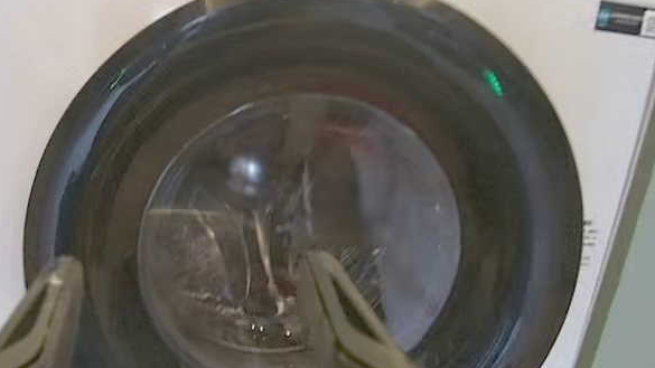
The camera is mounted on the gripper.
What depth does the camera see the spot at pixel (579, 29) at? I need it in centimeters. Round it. Looks like 53 centimeters.
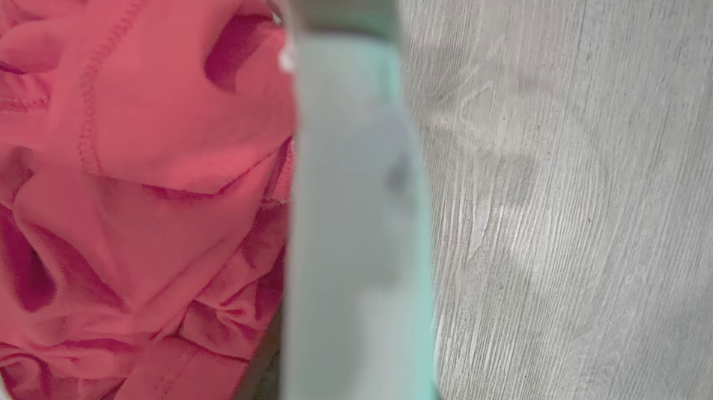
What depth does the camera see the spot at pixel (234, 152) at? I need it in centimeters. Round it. Looks like 11 centimeters.
